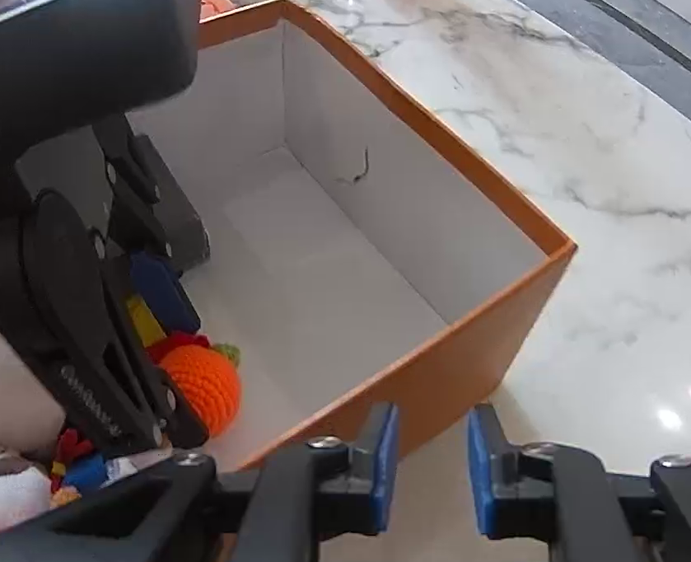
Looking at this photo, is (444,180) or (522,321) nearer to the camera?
(522,321)

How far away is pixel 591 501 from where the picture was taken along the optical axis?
7.4 centimetres

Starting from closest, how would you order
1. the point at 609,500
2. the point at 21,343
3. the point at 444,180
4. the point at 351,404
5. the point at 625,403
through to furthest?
the point at 609,500, the point at 21,343, the point at 351,404, the point at 444,180, the point at 625,403

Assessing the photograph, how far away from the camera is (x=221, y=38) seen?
305 millimetres

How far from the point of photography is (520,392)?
312 millimetres

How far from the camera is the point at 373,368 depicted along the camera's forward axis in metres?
0.312

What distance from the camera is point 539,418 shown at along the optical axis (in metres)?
0.304

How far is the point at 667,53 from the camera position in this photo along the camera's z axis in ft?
4.202

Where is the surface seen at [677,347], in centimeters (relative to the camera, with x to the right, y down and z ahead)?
(19.8, 4.1, 33.2)

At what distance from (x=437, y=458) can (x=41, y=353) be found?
0.673 ft

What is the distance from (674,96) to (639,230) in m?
1.014

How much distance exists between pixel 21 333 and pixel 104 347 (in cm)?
2.8

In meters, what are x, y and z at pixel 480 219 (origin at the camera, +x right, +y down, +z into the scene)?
(0.057, -0.026, 0.258)

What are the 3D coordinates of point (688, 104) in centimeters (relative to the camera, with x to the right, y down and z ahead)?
(74.0, -39.1, 116.2)

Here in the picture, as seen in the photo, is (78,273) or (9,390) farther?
(9,390)

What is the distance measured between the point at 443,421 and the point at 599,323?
12.5cm

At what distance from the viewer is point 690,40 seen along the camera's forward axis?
133.3cm

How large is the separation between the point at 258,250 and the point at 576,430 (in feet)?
0.663

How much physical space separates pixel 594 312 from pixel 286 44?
0.778 ft

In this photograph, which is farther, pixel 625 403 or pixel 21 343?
pixel 625 403

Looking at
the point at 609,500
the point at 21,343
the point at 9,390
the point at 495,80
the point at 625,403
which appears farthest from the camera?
the point at 495,80

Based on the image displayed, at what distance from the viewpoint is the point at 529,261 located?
241 millimetres

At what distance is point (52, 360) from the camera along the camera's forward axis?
14.1 cm
